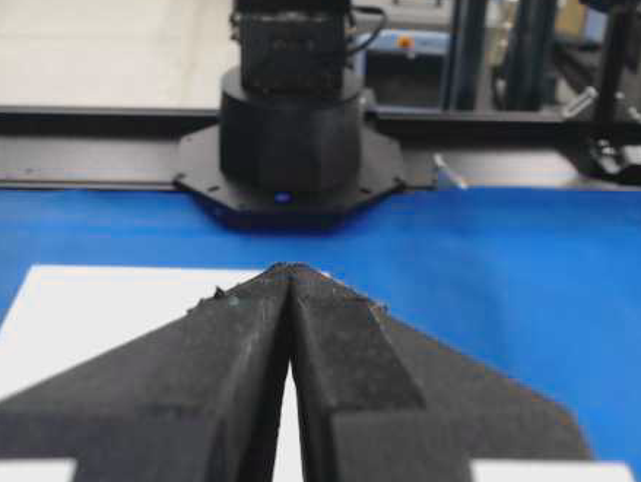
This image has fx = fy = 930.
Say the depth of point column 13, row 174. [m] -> 0.821 meters
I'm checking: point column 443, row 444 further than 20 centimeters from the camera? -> no
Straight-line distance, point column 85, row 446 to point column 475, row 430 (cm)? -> 3.6 centimeters
